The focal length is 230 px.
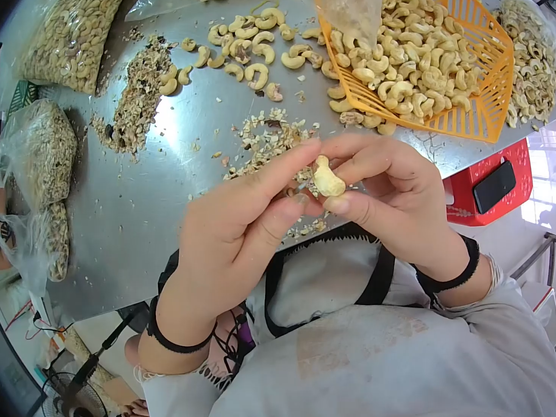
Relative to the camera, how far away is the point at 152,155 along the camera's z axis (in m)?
0.257

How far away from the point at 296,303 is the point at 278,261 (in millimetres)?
93

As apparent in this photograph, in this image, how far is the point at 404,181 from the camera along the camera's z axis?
121 millimetres

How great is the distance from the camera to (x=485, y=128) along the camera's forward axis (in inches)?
6.11

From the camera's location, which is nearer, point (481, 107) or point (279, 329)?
point (481, 107)

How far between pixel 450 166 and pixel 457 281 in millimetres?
134

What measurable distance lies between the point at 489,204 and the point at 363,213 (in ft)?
1.701

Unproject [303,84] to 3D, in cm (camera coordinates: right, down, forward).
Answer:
(2.3, -13.0, 22.1)

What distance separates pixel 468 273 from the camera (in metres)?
0.158

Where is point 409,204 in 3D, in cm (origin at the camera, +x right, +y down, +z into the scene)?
(7.9, -0.3, 12.5)

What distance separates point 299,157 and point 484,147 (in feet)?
0.865

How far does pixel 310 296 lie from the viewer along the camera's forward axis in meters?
0.277

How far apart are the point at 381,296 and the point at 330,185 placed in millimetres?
202

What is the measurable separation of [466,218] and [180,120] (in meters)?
0.635

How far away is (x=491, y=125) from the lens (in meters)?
0.152

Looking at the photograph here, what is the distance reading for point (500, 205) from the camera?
397mm

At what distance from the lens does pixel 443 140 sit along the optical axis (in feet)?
0.684

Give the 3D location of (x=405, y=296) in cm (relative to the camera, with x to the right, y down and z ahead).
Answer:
(17.1, 12.3, 26.8)

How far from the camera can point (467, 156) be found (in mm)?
207
